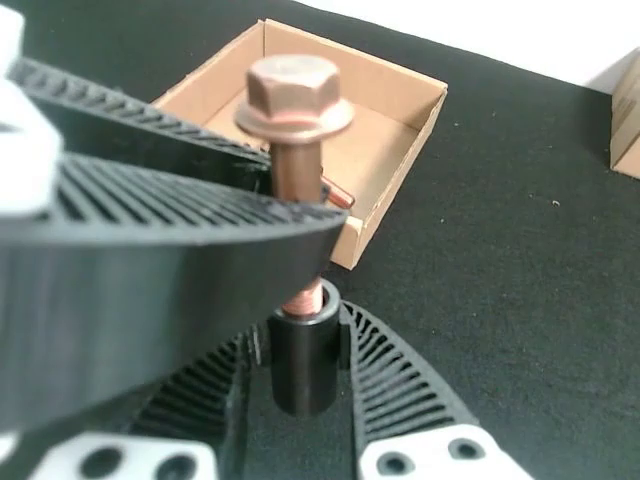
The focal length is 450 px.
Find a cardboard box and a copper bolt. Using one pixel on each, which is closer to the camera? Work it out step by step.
Cardboard box: pixel (396, 100), depth ≈ 34.4 cm
Copper bolt: pixel (294, 107), depth ≈ 7.0 cm
Comparison: 7.0 < 34.4
Closer to the camera: copper bolt
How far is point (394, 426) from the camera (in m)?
0.08
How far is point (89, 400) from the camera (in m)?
0.05
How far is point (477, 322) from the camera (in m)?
0.26
